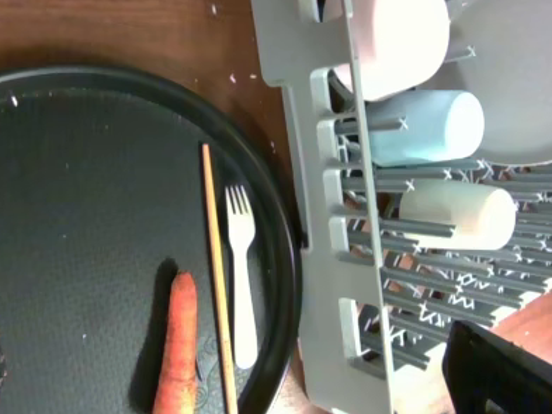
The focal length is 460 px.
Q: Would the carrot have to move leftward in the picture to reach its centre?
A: no
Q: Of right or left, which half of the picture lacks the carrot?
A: right
